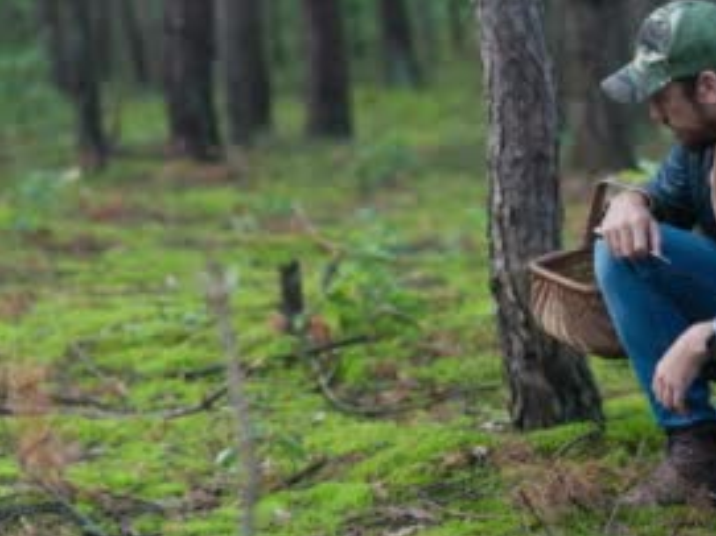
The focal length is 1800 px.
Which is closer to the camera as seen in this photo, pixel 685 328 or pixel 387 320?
pixel 685 328

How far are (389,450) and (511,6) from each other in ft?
5.31

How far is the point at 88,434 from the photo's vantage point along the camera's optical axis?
7.29 meters

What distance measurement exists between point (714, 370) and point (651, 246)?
1.45 feet

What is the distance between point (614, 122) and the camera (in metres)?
15.4

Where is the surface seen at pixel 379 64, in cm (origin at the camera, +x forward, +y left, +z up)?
(3791, -45, 426)

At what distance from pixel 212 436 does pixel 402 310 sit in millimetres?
1692

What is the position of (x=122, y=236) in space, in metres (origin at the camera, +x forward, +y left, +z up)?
(13.75, 1.76, 0.24)

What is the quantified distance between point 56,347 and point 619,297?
4.72 m

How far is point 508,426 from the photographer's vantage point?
632 centimetres

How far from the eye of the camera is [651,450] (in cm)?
576

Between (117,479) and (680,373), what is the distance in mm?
2513

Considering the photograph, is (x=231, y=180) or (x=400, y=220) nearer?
(x=400, y=220)

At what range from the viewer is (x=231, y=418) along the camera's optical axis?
24.1ft

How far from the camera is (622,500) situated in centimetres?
527

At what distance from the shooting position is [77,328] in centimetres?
969

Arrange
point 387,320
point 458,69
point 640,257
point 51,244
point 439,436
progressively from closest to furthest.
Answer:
point 640,257 < point 439,436 < point 387,320 < point 51,244 < point 458,69

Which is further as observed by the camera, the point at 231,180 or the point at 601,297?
the point at 231,180

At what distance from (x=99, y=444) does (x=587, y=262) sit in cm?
244

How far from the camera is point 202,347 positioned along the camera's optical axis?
8.84 m

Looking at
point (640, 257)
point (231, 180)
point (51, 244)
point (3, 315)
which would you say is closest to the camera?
point (640, 257)

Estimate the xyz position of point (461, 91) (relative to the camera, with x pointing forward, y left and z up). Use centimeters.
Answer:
(3084, -176, 303)

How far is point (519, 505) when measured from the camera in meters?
5.50
